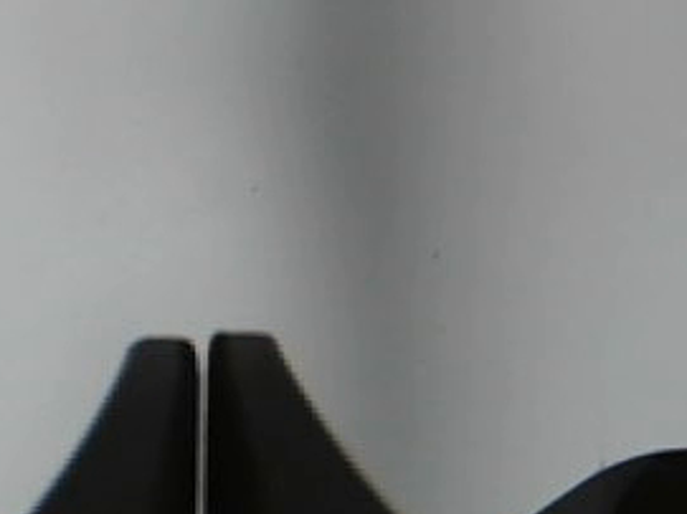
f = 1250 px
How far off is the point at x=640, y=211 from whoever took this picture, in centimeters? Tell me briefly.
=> The estimated depth of the point at x=640, y=211 from the camera is 32.6 centimeters.
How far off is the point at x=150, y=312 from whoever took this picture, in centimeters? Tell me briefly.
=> The camera sees the point at x=150, y=312 at a depth of 32.5 centimeters.
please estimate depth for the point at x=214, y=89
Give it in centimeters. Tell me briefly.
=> The point at x=214, y=89 sits 31.1 centimeters from the camera.
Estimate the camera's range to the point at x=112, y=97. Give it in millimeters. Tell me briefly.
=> Measured from the camera, the point at x=112, y=97 is 309 millimeters away.
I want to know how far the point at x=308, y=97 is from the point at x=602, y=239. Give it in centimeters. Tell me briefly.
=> The point at x=308, y=97 and the point at x=602, y=239 sit about 8.2 centimeters from each other.
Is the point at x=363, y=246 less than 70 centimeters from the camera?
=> Yes
